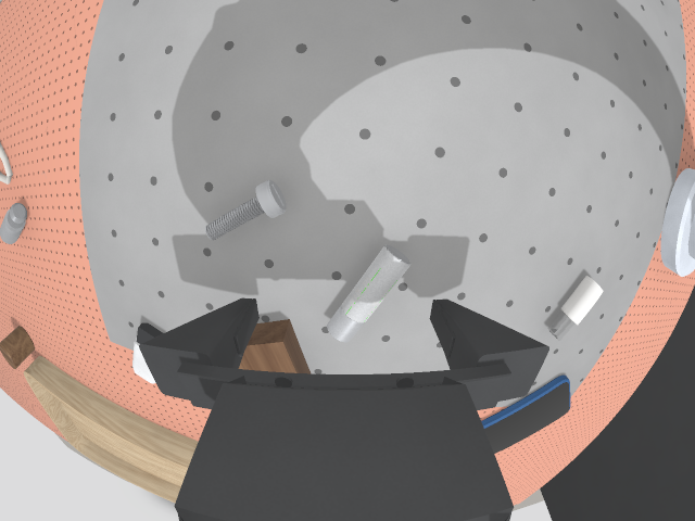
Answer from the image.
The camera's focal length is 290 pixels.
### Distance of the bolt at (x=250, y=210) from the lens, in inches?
4.4 in

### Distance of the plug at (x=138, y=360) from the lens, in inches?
5.9 in

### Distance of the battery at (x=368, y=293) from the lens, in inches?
4.9 in

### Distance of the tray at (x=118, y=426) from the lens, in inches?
7.1 in

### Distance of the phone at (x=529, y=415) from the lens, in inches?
7.1 in

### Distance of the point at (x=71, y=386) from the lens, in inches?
7.1 in

